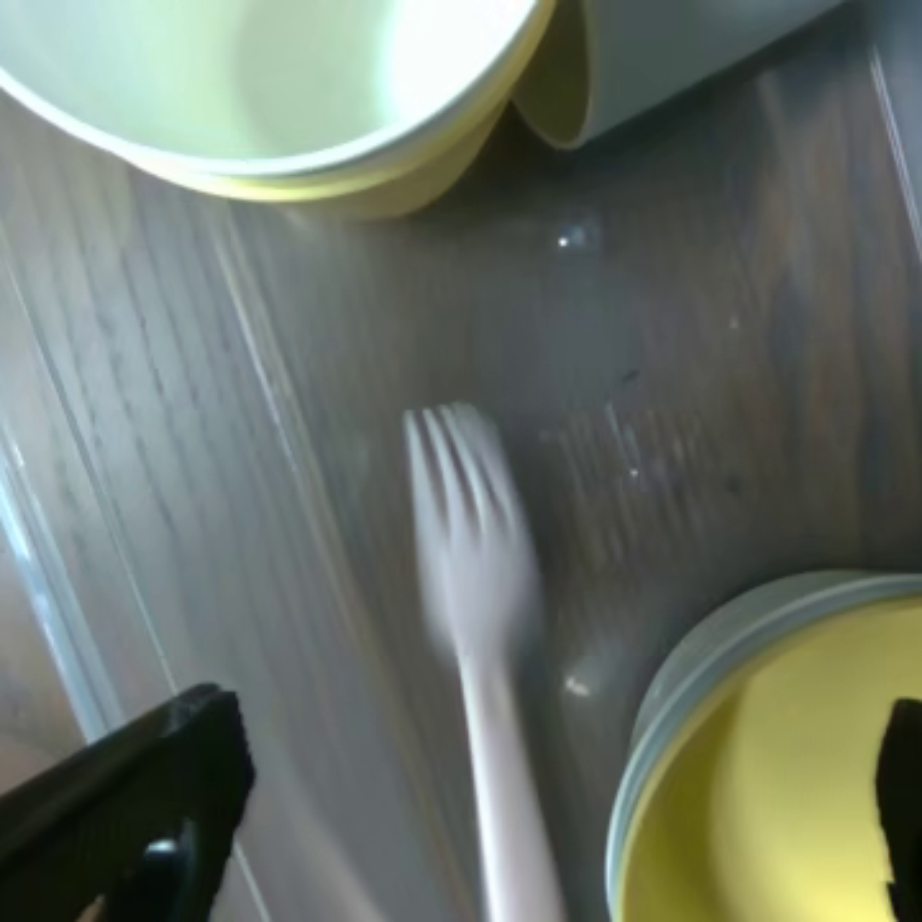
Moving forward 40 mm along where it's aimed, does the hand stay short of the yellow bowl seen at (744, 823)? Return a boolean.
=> true
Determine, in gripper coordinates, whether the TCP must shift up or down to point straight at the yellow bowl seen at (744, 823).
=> down
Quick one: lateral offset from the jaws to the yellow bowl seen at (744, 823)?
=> right by 4.8 cm
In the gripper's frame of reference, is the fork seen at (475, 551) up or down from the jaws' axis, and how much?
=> down by 3.8 cm
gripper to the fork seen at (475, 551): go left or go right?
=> left
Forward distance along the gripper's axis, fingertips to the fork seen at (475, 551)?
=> 11.0 cm
